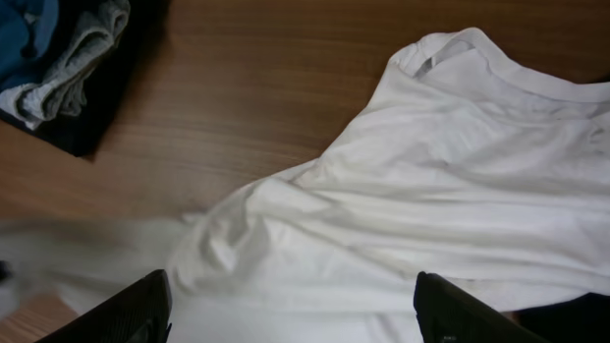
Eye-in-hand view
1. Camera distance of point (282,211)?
Approximately 33.0 centimetres
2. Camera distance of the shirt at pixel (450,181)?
Approximately 29.3 centimetres
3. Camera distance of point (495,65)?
Approximately 30.9 centimetres
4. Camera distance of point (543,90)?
Approximately 29.4 centimetres
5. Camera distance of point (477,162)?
Approximately 29.5 centimetres
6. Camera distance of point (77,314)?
Approximately 37.2 centimetres
